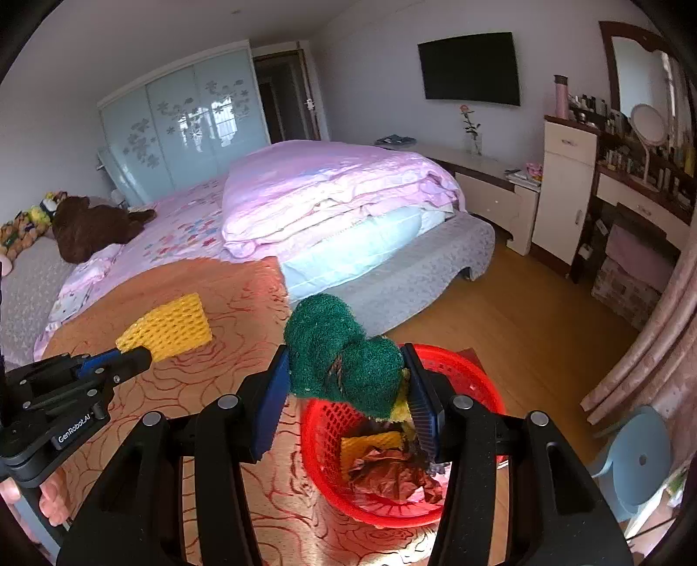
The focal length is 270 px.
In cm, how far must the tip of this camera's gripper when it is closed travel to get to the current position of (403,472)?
20.0

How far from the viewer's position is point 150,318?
15.9 cm

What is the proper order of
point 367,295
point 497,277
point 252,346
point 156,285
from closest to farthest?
point 252,346 → point 156,285 → point 367,295 → point 497,277

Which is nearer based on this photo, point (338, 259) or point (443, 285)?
point (338, 259)

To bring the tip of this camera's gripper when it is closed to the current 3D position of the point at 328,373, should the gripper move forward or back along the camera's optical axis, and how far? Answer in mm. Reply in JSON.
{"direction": "back", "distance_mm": 24}

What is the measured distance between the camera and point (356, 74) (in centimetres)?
245.6

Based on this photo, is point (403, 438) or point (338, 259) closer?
point (403, 438)

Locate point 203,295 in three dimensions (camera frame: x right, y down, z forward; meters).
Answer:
(-0.218, 0.013, 0.370)

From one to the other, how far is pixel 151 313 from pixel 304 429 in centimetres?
17.9

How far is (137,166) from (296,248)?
3.440 m

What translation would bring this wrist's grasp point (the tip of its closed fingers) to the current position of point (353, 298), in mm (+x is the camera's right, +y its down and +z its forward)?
(25, 2, 733)

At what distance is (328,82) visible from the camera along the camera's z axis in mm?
3122

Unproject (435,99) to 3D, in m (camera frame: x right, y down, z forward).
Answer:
(0.723, -1.505, 1.681)

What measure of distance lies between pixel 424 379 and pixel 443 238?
97.1cm

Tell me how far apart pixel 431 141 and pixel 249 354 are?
94.70 inches

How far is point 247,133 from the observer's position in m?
3.002

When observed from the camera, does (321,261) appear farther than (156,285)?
Yes

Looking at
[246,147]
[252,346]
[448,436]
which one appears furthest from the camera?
[246,147]

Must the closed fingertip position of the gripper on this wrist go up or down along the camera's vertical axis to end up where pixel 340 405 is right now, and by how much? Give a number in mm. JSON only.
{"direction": "down", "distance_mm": 106}

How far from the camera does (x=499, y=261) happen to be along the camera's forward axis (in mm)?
1247

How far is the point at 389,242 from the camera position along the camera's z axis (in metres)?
0.915

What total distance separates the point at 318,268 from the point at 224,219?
0.336 meters

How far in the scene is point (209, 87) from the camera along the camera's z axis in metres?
2.421

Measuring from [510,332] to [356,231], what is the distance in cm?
71.3

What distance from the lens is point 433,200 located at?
967 mm

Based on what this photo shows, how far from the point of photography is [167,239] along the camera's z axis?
3.323ft

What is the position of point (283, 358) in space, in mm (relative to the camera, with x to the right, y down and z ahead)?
(-25, 29, 104)
